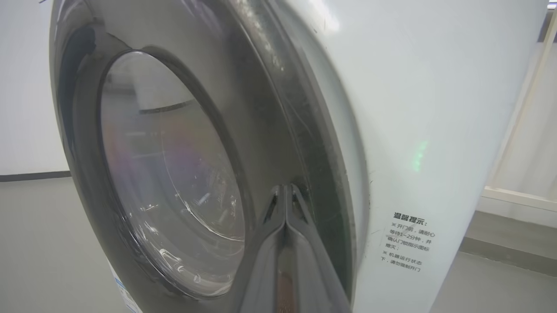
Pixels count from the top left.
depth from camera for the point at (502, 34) 4.2 inches.
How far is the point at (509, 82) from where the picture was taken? 4.4 inches.
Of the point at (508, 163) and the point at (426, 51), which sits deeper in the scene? The point at (508, 163).
